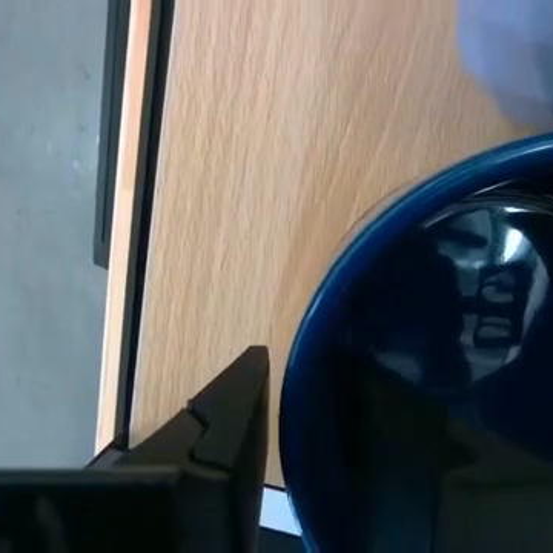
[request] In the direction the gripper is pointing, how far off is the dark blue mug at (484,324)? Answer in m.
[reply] 0.027 metres from the fingertips.
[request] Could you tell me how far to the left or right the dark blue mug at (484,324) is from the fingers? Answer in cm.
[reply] That's 5.2 centimetres to the right.
